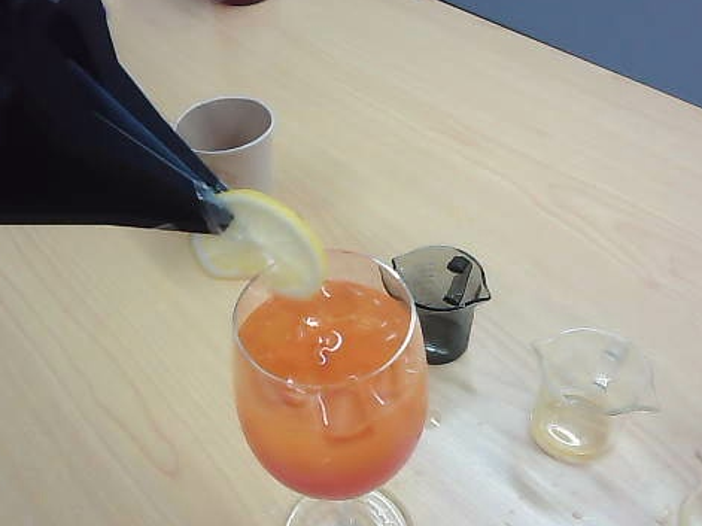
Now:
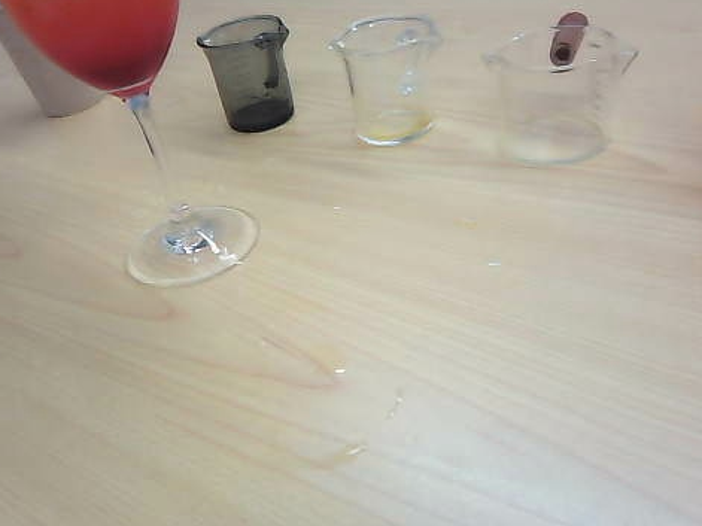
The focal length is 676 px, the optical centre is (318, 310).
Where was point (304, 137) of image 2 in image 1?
[475, 398]
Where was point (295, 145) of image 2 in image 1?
[464, 408]
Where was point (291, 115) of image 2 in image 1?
[465, 349]
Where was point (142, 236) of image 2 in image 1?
[298, 501]
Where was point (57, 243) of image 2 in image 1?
[215, 473]
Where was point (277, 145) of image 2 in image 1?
[446, 399]
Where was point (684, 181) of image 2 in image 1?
out of view
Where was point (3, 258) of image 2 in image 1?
[163, 473]
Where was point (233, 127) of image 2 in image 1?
hidden
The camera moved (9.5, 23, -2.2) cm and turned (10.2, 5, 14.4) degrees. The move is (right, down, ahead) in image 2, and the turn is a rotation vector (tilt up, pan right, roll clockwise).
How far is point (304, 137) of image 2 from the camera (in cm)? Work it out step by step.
In image 1: (475, 398)
Lens distortion: small
Corrected for the turn = (475, 398) rotated by (-10.2, -5, -14.4) degrees = (451, 485)
Disparity in y = 485 − 137 = 348 px
Pixels from centre = 485 − 310 = 175 px
Depth = (focal length × move down − pixels from centre × move ahead) / disparity = (676 × 23 − 175 × (-2.2)) / 348 = (15548 − (-385)) / 348 = 15933 / 348 = 45.8 cm
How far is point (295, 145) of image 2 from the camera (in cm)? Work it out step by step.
In image 1: (464, 408)
Lens distortion: small
Corrected for the turn = (464, 408) rotated by (-10.2, -5, -14.4) degrees = (443, 498)
Disparity in y = 498 − 145 = 353 px
Pixels from centre = 498 − 310 = 188 px
Depth = (focal length × move down − pixels from centre × move ahead) / disparity = (676 × 23 − 188 × (-2.2)) / 353 = (15548 − (-413.6)) / 353 = 15961.6 / 353 = 45.2 cm
